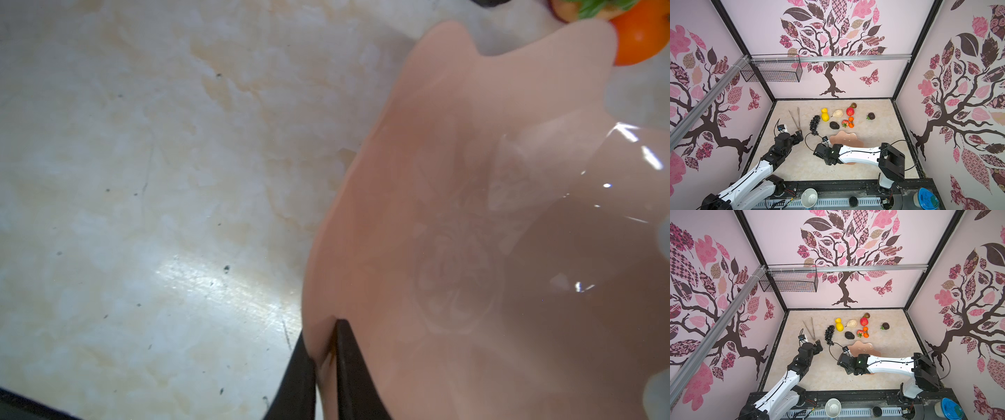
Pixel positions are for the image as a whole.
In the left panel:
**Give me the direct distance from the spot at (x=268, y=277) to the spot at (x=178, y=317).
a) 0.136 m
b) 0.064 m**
b

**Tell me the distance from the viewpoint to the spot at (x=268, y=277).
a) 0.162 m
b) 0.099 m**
a

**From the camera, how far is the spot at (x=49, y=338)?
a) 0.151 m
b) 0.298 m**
a

